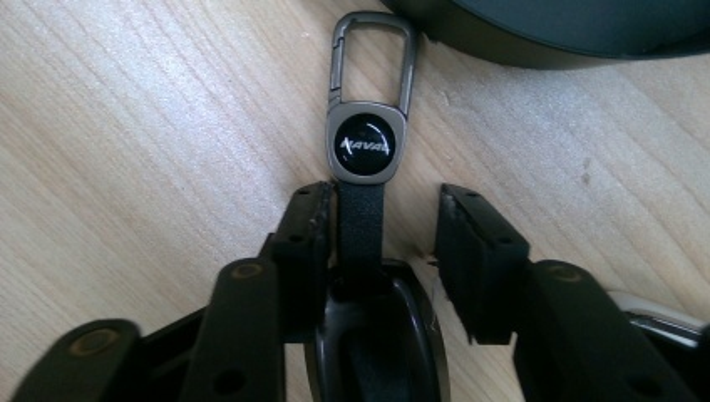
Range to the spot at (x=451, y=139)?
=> Approximately 0.101 meters
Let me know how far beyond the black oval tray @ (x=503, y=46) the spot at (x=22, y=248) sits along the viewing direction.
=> Approximately 0.034 meters
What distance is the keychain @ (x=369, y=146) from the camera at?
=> Approximately 0.081 meters
